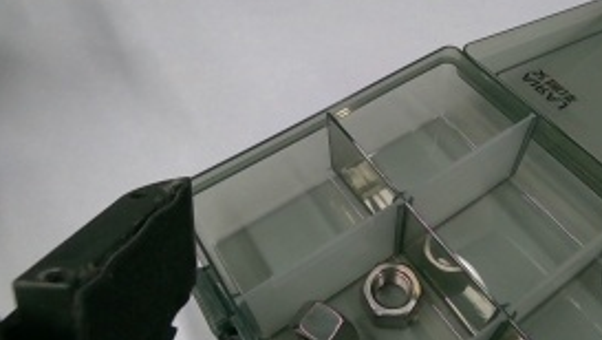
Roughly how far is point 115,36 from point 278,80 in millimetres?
110

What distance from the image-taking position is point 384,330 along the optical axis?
0.565 ft

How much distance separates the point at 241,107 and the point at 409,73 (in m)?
0.092

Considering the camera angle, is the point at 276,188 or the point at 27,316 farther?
the point at 276,188

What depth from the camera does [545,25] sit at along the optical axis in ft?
0.755

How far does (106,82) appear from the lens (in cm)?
27.1

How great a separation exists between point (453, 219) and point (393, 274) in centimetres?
3.7

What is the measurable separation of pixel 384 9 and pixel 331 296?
7.10 inches

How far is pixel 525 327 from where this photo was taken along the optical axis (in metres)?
0.165

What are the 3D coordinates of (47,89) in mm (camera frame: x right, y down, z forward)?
(-136, -44, 275)

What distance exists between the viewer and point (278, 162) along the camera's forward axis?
7.40 inches

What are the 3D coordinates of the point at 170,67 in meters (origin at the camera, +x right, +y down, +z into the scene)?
(-0.071, -0.057, 0.274)

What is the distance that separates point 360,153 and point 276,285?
2.18 inches

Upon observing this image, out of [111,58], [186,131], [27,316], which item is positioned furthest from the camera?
[111,58]

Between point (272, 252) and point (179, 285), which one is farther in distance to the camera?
point (272, 252)

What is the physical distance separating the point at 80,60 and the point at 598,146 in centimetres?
27.6

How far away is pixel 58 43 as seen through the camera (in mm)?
298

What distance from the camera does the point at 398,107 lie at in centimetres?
20.5

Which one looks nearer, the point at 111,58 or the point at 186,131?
the point at 186,131

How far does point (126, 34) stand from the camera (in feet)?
0.968

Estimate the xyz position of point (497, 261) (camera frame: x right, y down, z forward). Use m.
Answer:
(0.077, 0.036, 0.181)

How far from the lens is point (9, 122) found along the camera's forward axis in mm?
263

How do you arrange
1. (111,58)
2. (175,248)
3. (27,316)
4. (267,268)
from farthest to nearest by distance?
(111,58)
(267,268)
(175,248)
(27,316)
